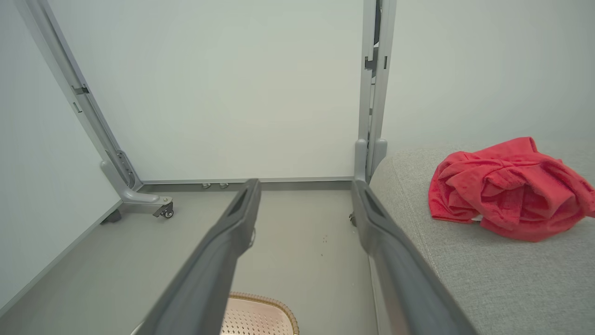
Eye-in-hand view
Q: How far apart are the point at (365, 209) and the point at (367, 29) in real space, point to point? Report lengths in inches. Use a full sentence.
A: The real-world distance between the point at (365, 209) and the point at (367, 29) is approximately 29.1 inches.
Q: What's the camera depth reading for the point at (116, 83)? Report lengths in inches. Use a full sentence.
A: The distance between the camera and the point at (116, 83) comes out to 31.7 inches.
Q: Can you tell if the point at (365, 209) is more than 8.8 inches away from the camera? Write 1 for yes and 0 for no.
A: 0
Q: Say whether the point at (466, 14) is located less than 60 inches from the camera that shot this. Write 1 for yes and 0 for no.
A: 1
Q: depth from camera for the point at (367, 29)
Report lengths in inches. Use a full sentence.
A: The point at (367, 29) has a depth from the camera of 25.3 inches.
